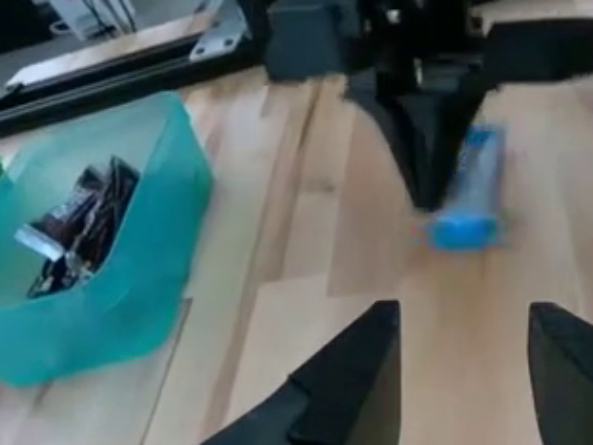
Looking at this photo, would you say the point at (78, 434) is nearer to the camera than the point at (37, 38)?
[1] Yes
[2] No
1
Looking at this photo, would you say the point at (183, 274) is nearer to the camera than the point at (88, 96)?
[1] Yes
[2] No
1
Looking at this photo, would you say the point at (580, 172) is nearer to the camera than the point at (69, 196)?
[1] Yes
[2] No
1
From where this photo was taken, how far away is the point at (582, 69)?
[1] 25.5 cm
[2] 49.9 cm
[3] 13.0 cm
[4] 97.8 cm
1
